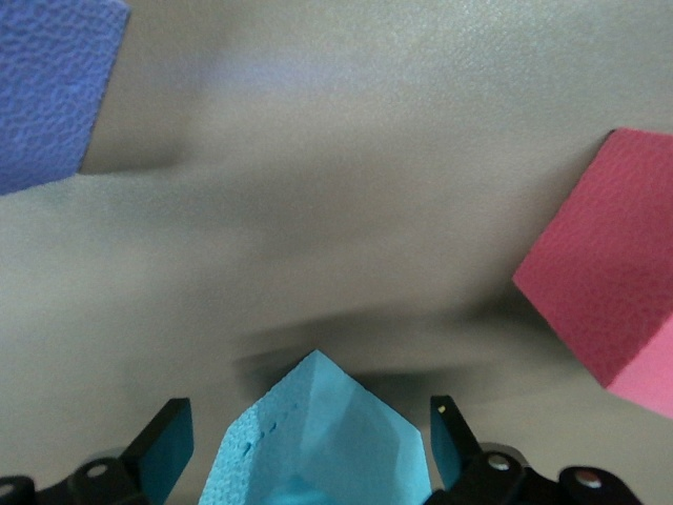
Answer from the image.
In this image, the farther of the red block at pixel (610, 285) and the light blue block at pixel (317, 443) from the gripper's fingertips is the red block.
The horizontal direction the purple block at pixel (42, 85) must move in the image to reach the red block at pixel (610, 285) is right.
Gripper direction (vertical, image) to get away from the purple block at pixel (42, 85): down.
